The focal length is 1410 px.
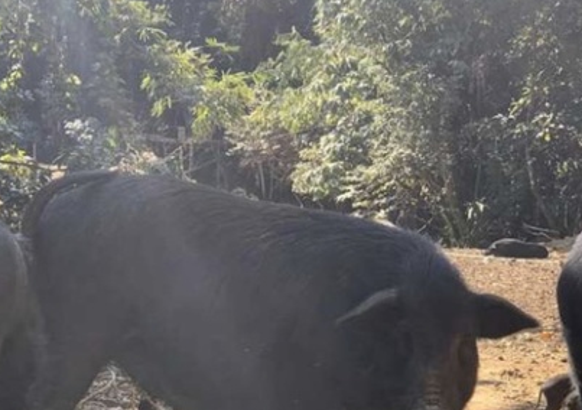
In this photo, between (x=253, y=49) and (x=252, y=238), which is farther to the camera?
(x=253, y=49)

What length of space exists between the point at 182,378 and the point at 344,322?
0.81 m

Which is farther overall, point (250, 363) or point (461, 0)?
point (461, 0)

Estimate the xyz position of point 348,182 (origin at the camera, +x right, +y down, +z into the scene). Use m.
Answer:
(0.97, -0.37, 23.96)

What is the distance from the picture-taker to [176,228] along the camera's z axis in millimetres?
5947

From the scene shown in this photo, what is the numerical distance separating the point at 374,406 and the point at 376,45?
17.5 meters

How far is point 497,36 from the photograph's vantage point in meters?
22.0

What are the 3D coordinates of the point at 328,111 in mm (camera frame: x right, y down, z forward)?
(641, -1598, 24503)

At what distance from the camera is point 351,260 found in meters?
5.78

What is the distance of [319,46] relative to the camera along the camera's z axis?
24.6 m

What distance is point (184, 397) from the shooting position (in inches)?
232

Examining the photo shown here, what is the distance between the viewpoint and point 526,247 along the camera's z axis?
17646mm

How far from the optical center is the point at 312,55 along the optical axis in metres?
24.7

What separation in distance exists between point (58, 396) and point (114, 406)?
9.97ft

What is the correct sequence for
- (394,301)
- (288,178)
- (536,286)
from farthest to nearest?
1. (288,178)
2. (536,286)
3. (394,301)

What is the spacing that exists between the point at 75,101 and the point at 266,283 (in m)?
8.14

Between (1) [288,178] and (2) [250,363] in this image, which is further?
(1) [288,178]

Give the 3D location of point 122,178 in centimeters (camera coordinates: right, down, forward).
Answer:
(-74, -12, 619)

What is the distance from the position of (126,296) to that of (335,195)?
1829 cm

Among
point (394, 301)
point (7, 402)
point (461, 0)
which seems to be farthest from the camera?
point (461, 0)

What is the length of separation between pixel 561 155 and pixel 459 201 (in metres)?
2.06

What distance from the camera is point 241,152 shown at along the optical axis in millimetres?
26384

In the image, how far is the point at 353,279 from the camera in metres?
5.72
